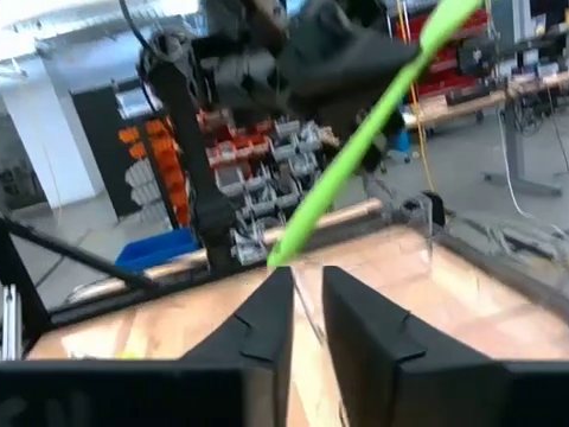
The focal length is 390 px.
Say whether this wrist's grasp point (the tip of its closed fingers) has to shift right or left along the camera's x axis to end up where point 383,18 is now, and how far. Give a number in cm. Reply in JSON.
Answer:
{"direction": "right", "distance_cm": 7.0}

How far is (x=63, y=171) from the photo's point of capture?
16.082ft

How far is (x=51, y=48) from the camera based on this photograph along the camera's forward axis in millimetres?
4512

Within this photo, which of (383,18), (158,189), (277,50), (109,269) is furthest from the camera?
(158,189)

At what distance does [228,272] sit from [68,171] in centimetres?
505.7

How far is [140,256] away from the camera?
241.8 centimetres

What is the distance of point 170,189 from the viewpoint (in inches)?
105.44

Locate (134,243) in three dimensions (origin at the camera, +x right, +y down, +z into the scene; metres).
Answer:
(-0.999, 0.201, 2.501)

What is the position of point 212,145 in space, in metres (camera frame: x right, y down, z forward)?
(-0.438, -0.413, 2.312)

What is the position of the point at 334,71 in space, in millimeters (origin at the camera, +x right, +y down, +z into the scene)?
(29, -82, 224)

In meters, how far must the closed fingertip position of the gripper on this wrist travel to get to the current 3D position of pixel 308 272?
0.574

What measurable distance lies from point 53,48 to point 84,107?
3.793 ft

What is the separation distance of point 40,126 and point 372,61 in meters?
5.595

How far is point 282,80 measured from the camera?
262 mm

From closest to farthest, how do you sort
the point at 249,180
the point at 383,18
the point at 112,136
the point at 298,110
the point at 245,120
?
the point at 298,110, the point at 383,18, the point at 245,120, the point at 249,180, the point at 112,136

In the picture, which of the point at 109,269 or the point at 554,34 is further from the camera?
the point at 554,34

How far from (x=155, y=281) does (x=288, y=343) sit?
70.1 centimetres

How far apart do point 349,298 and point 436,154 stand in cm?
463.1

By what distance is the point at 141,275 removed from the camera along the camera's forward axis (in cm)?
70.6

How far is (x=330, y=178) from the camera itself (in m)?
0.191

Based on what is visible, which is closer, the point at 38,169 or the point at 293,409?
the point at 293,409

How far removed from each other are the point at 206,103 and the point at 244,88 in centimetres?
9.0

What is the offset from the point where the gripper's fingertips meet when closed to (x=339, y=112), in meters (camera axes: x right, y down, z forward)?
(0.030, -0.085, 0.141)

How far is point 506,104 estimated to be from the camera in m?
2.746

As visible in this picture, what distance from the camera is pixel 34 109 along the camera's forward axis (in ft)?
15.297

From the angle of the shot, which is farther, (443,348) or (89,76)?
(89,76)

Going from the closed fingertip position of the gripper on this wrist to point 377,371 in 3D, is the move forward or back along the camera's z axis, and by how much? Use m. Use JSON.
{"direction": "back", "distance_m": 0.043}
